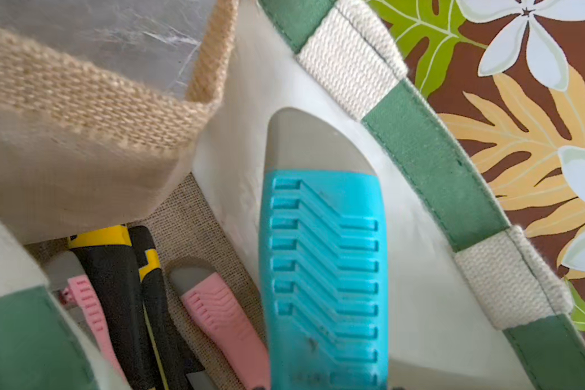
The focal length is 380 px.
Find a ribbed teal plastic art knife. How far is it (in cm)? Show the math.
Location: (322, 209)
Endpoints: (267, 324), (387, 323)
Size in pixels = sqrt((387 - 267)**2 + (324 - 323)**2) = 120 px
Real size ~ 2.8 cm
Depth = focal length * real size / size in pixels = 380 * 2.8 / 120 = 8.9 cm
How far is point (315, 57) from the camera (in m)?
0.159
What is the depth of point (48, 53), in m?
0.093
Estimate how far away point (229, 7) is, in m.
0.124
